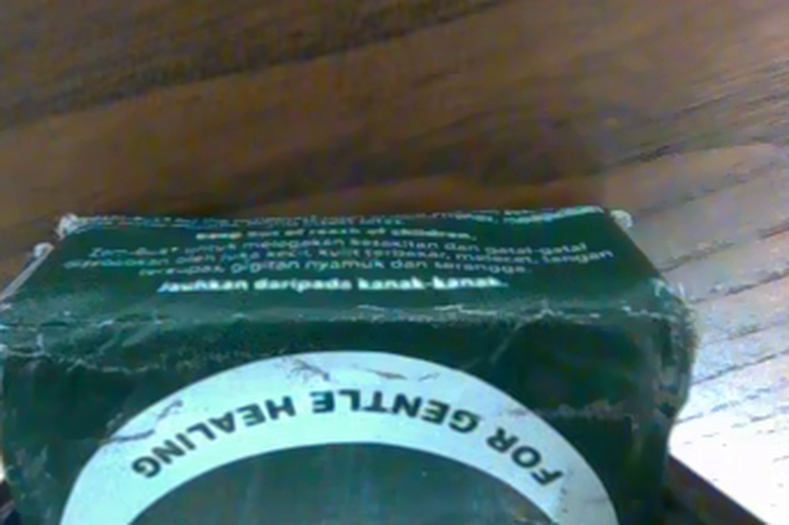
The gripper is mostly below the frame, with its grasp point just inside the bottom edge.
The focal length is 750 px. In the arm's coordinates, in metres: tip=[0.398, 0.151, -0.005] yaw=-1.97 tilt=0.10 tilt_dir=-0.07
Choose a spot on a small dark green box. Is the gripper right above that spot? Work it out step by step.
Small dark green box: at (327, 419)
Going straight down, the gripper lands at: (319, 481)
Offset right in the picture ≈ 0.002 m
Offset up in the picture ≈ 0.028 m
Picture right, in the arm's axes = (cos(yaw), sin(yaw)) = (cos(-1.97), sin(-1.97)) = (-0.389, -0.921)
Picture up, in the arm's axes = (-sin(yaw), cos(yaw)) = (0.921, -0.389)
Move = offset right × picture right + offset up × picture up = 0.002 × (-0.389, -0.921) + 0.028 × (0.921, -0.389) = (0.025, -0.013) m
New position = tip + move = (0.398, 0.151) + (0.025, -0.013) = (0.423, 0.138) m
Distance to move = √(0.025² + (-0.013)²) = 0.028 m
Lined up (within 0.02 m)? 0.028 ≥ 0.02, so no
